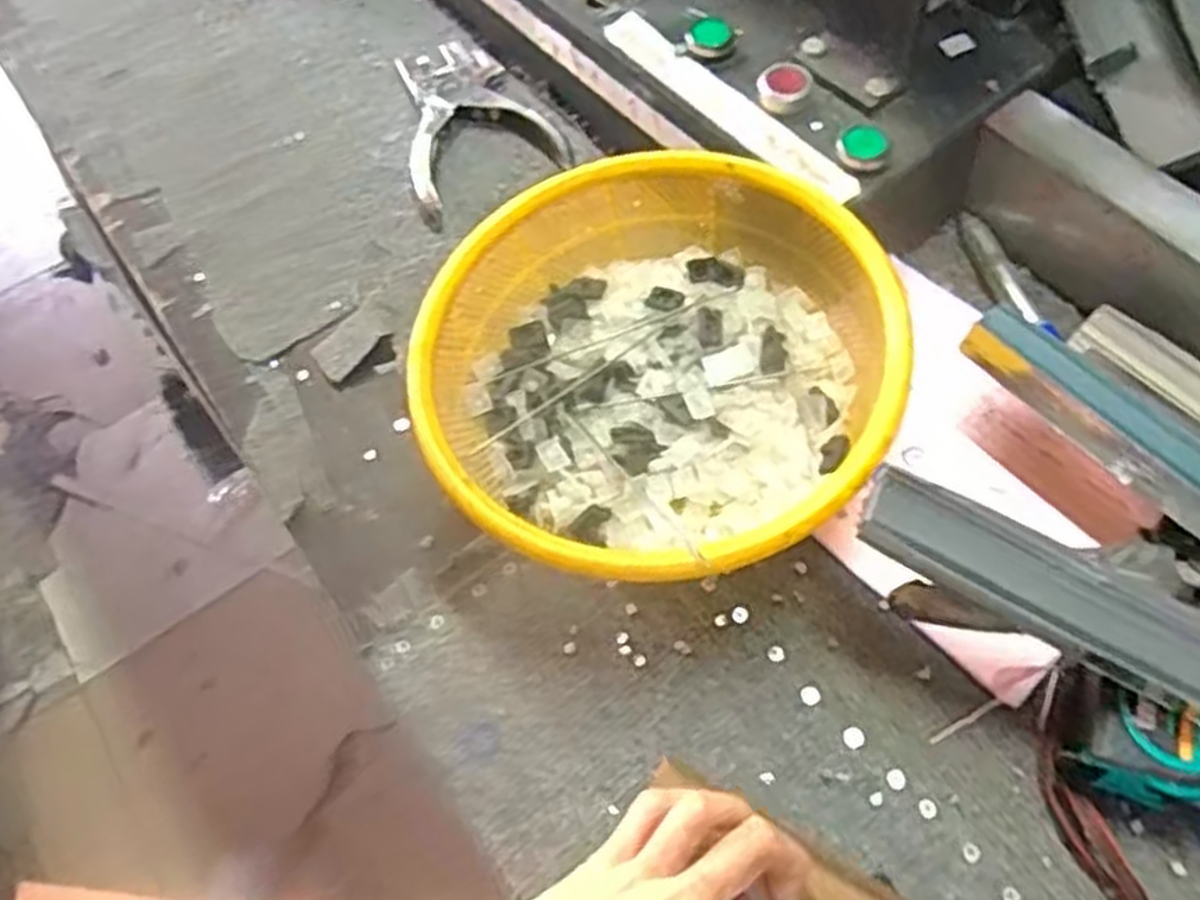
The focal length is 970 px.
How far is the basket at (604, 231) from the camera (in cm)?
48.6
